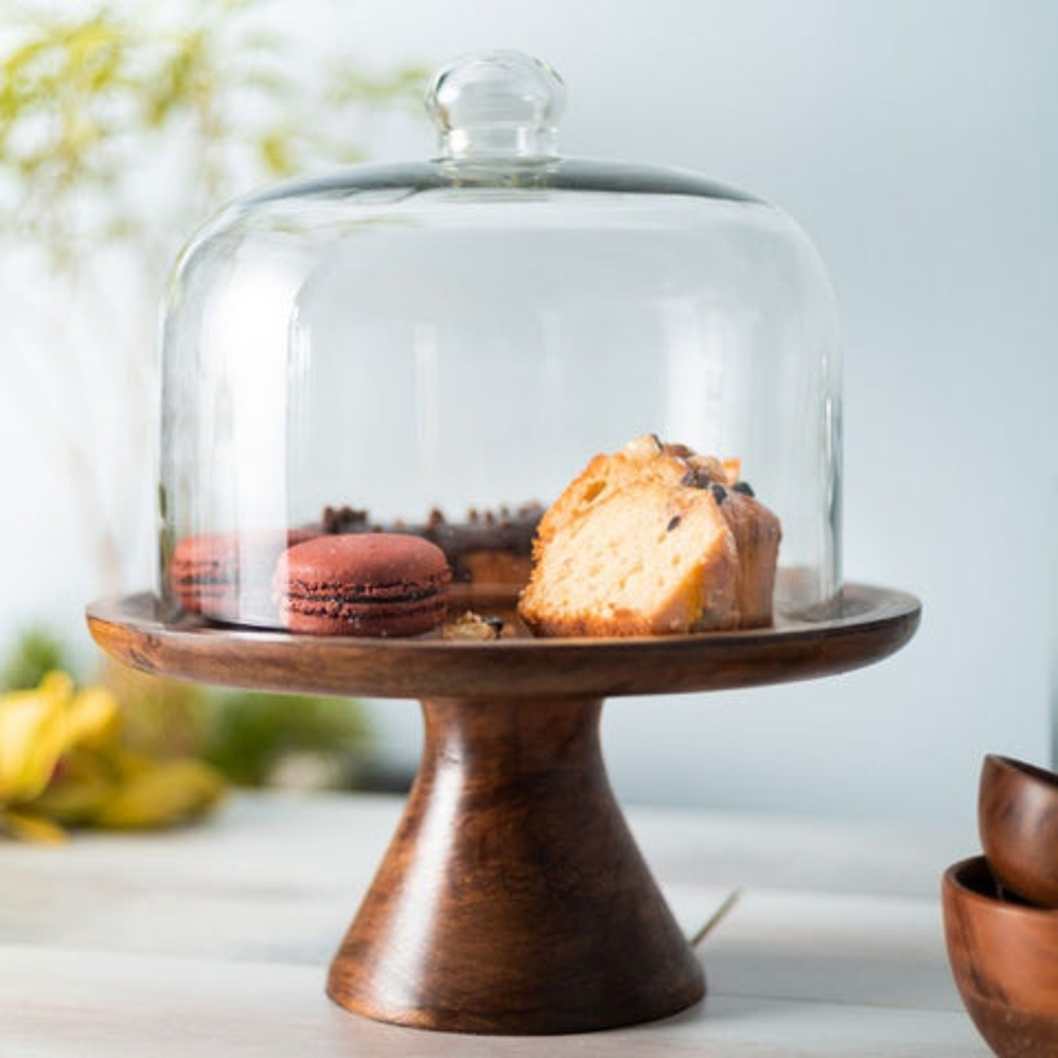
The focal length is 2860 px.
Query: Roughly how far is the wooden cake stand at 512,803 from the glass cloche at 486,351 in the actual scene? I need it in millimetres.
Result: 145 mm.
Query: Roughly how far is the red macaron at 362,585 from the cake stand wooden top at 505,657 in the actual scene? I need it in millimetres.
Result: 63 mm.
Query: Roughly how far is point 197,270 from the cake slice at 653,547 in the actual scene? I need it in millimetres.
Result: 203 mm.
Query: Roughly how far is point 578,541 from point 752,860 in the actual scene? I need it in millimetres.
Result: 343 mm.
